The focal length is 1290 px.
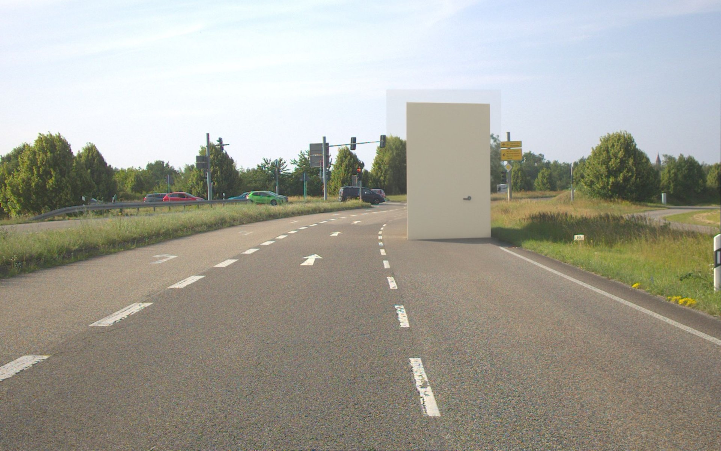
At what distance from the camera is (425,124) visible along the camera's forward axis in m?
38.4

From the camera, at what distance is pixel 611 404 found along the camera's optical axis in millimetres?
9342

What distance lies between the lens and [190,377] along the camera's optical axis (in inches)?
416

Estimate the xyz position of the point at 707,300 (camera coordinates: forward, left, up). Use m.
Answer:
(17.73, -4.81, -1.09)

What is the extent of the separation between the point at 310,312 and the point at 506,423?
7.85 metres

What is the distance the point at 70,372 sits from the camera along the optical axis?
10825 millimetres

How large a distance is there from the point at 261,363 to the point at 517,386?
243 centimetres

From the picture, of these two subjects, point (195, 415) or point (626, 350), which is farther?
point (626, 350)

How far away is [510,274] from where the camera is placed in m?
24.3

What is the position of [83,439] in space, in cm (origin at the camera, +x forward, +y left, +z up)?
(795, 169, -134)

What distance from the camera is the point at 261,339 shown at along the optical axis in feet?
43.4

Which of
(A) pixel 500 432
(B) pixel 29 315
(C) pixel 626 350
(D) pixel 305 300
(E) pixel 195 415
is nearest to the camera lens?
(A) pixel 500 432

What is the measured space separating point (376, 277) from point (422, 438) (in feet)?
47.9

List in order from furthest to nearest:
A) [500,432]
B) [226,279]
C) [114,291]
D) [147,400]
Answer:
[226,279], [114,291], [147,400], [500,432]

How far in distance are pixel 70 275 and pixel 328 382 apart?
1337 cm

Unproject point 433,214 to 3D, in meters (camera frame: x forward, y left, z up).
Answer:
(44.81, -2.65, 0.24)

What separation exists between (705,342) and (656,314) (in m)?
3.11

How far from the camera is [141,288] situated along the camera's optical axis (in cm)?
2014

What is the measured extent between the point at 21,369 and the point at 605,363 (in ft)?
16.8

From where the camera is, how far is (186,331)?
1401cm

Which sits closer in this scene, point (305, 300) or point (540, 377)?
point (540, 377)

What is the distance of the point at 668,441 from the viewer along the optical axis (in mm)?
7963

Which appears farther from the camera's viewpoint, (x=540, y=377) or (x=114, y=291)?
(x=114, y=291)
